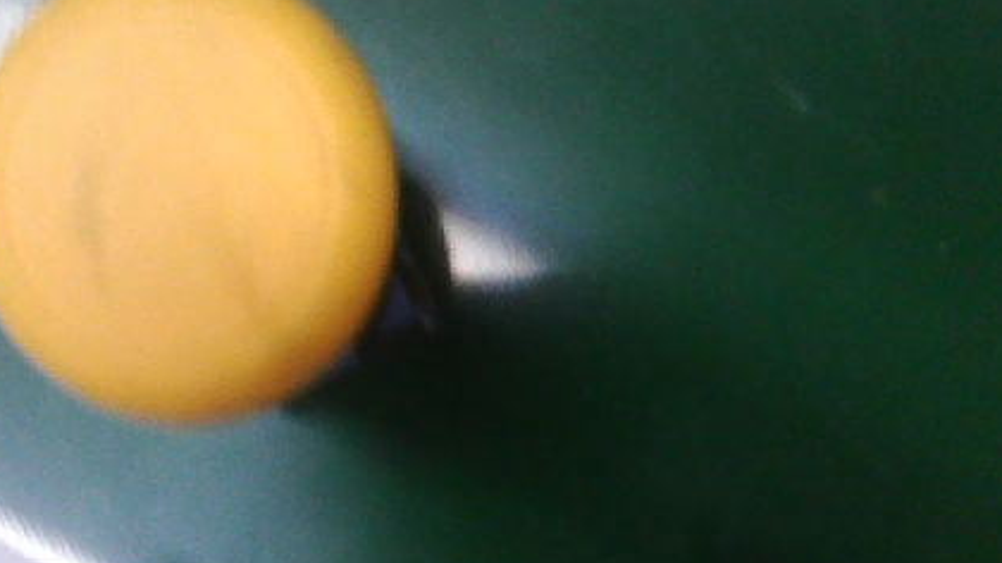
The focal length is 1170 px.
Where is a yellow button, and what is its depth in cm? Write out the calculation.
Position in the image: (182, 163)
Opposite edges: (1, 59), (364, 323)
Apparent size = sqrt((364 - 1)**2 + (323 - 59)**2) = 449 px
Actual size ~ 3.8 cm
Depth = focal length * actual size / apparent size = 1170 * 3.8 / 449 = 9.9 cm
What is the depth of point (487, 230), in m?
0.173
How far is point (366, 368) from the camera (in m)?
0.176
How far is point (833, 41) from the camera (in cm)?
16.8
